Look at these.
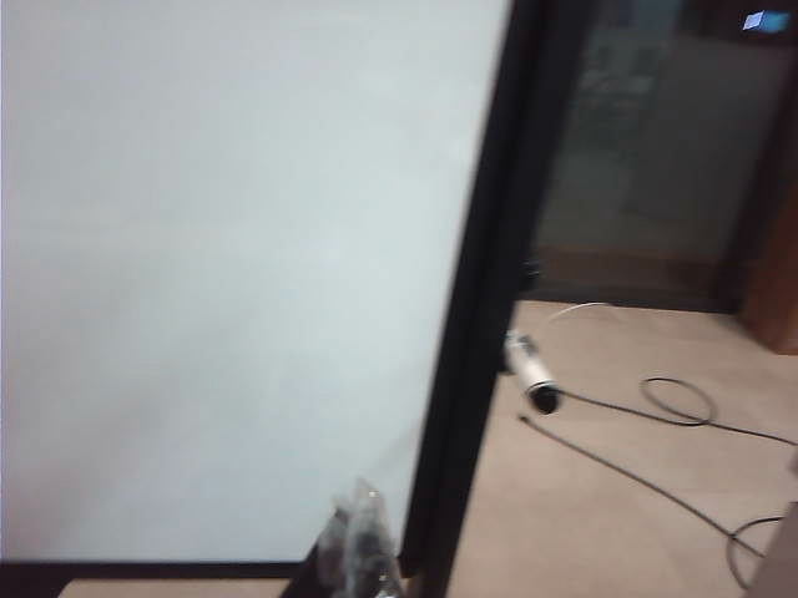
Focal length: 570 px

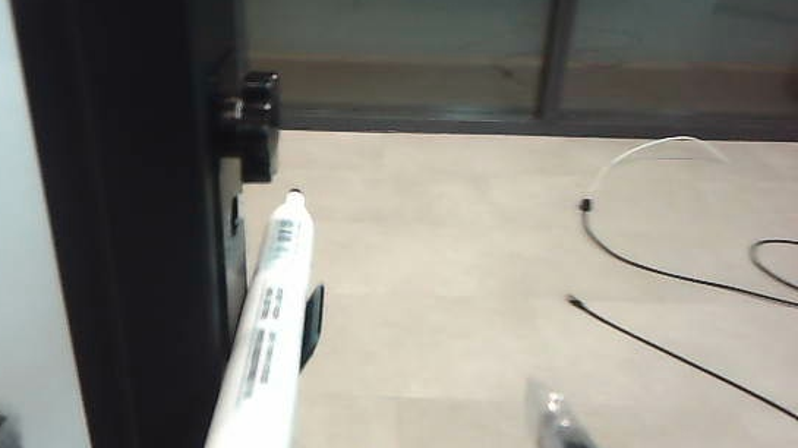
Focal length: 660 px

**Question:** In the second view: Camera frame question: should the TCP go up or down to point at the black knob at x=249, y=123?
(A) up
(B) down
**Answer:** (A)

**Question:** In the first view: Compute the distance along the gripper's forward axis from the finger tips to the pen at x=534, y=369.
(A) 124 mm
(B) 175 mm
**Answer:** (B)

